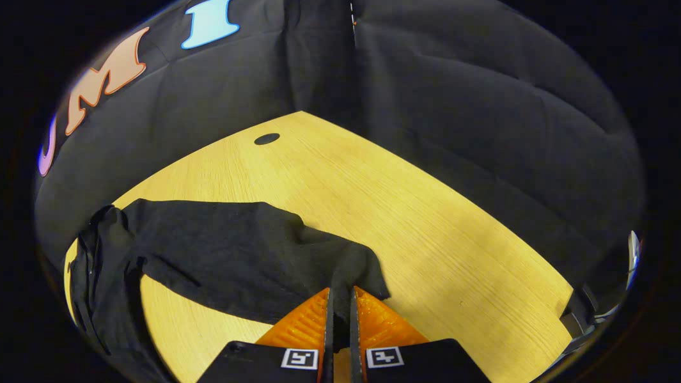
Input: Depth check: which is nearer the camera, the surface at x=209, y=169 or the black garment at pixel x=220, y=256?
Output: the black garment at pixel x=220, y=256
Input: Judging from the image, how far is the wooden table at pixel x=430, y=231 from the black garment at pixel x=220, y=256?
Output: 8.1 inches
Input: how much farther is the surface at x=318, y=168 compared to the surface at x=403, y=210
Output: 3.0 inches
